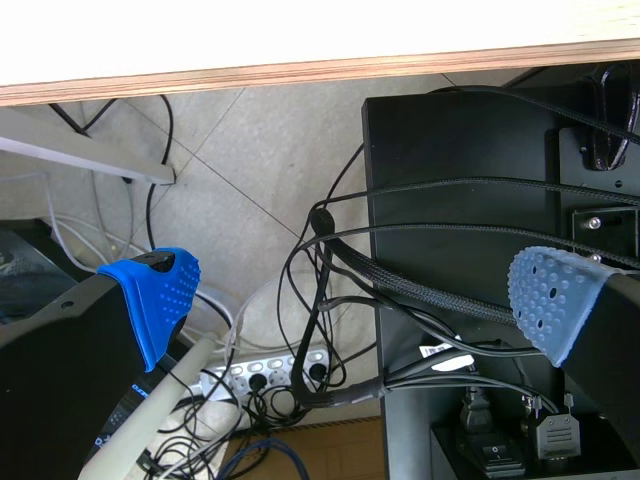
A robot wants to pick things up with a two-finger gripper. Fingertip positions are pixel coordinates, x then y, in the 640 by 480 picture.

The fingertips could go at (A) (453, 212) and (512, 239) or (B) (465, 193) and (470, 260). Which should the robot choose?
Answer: B

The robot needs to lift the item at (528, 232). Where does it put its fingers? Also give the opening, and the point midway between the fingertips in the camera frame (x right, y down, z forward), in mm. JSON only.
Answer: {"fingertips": [[469, 244], [472, 207]], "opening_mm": 26, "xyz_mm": [102, -15, 271]}

